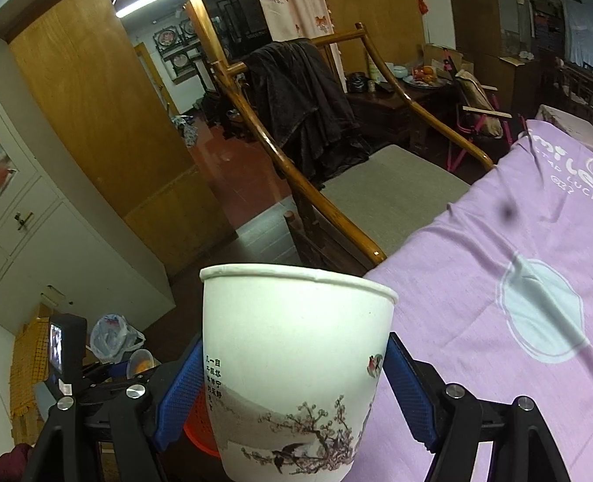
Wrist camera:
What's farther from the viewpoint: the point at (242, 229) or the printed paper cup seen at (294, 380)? the point at (242, 229)
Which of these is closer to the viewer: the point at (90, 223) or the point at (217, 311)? the point at (217, 311)
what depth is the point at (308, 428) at 7.6cm
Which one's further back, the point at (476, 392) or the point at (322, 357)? the point at (476, 392)
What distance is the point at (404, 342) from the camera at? 26.1cm
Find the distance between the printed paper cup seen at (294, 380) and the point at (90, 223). 116.6cm
